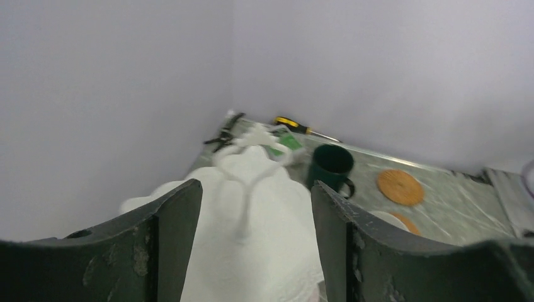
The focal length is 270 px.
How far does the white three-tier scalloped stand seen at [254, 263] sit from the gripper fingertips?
About 89 mm
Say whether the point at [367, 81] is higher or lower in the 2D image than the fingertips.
Higher
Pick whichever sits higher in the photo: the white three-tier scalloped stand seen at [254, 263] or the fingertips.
The fingertips
